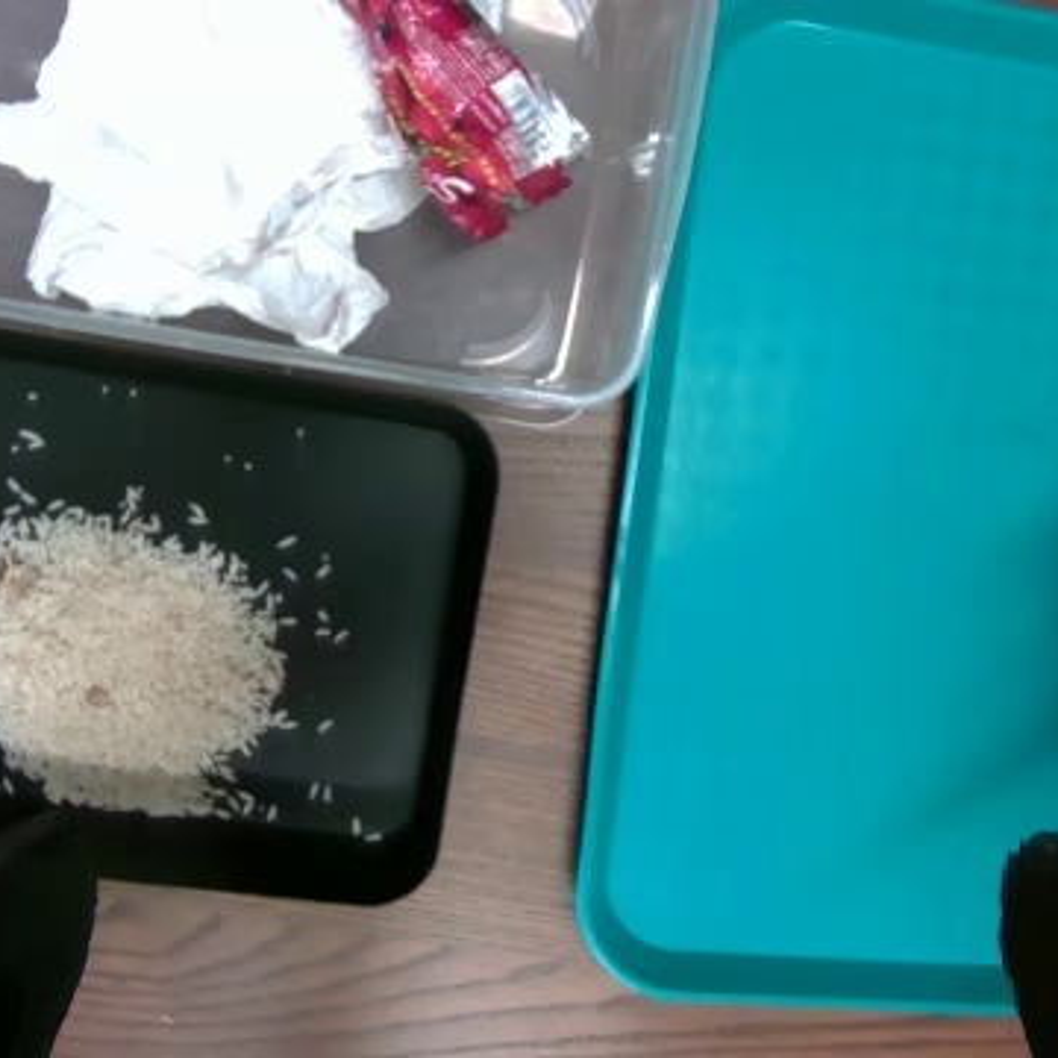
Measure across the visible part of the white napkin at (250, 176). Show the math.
True size ≈ 13.6 cm
Endpoints: (27, 176), (415, 176)
Apparent size = 415 - 27 = 388 px
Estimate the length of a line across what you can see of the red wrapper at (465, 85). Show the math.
True size ≈ 5.2 cm
Endpoints: (400, 133), (513, 52)
Apparent size = √((513 - 400)² + (133 - 52)²) = 139 px
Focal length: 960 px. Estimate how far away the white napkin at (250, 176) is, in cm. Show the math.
Depth = focal length · true size / apparent size = 960 · 13.6 / 388 = 33.6 cm
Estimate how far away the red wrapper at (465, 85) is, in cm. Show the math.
Depth = focal length · true size / apparent size = 960 · 5.2 / 139 = 35.9 cm
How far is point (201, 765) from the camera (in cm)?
37.6
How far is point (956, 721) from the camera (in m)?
0.411
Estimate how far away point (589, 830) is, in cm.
39.1
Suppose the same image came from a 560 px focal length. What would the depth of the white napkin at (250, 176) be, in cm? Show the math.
Depth = focal length · true size / apparent size = 560 · 13.6 / 388 = 19.6 cm
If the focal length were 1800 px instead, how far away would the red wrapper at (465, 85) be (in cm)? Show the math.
Depth = focal length · true size / apparent size = 1800 · 5.2 / 139 = 67.3 cm
